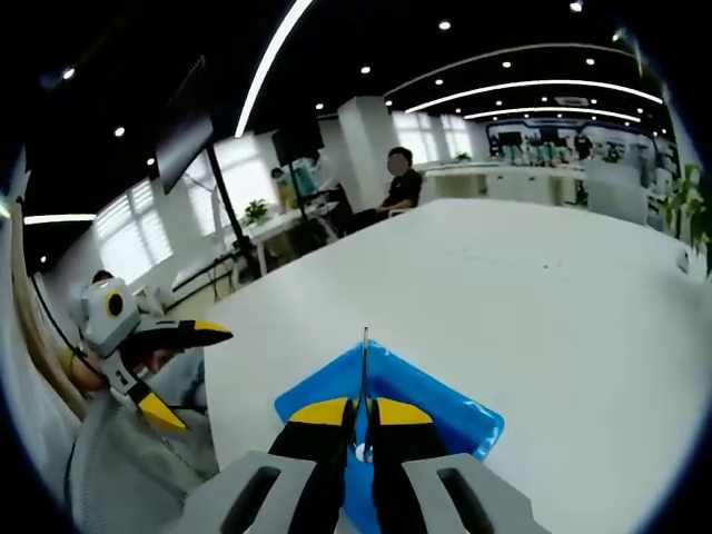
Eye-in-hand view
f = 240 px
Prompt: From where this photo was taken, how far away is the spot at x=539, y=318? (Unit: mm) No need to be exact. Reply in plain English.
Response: 252 mm, roughly.

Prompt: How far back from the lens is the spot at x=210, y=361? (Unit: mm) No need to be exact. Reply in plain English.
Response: Looks like 368 mm.

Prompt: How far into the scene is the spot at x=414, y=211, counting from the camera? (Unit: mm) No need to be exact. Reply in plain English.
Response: Its depth is about 967 mm.

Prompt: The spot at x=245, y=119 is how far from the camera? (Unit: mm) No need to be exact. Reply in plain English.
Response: About 2597 mm.

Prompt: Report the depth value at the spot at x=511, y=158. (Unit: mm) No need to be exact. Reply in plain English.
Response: It's 3644 mm away.

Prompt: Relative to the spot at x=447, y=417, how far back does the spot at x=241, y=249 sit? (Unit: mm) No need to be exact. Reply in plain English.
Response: About 667 mm further away.

